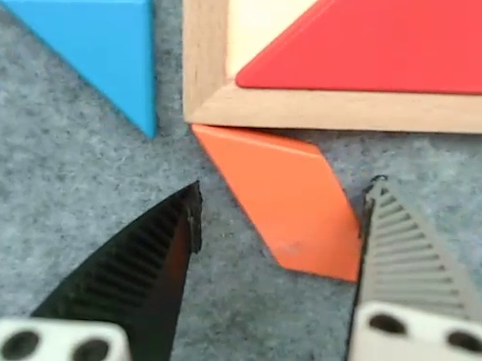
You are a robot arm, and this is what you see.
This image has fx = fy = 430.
Seen from the camera, in which direction would pushing the blue triangle @ (x=96, y=46) sideways never bring it nearer to the orange parallelogram @ (x=288, y=195): right or left?

left

If the blue triangle @ (x=96, y=46) is the target, which direction of camera turn would correct the aim, right or left?

left

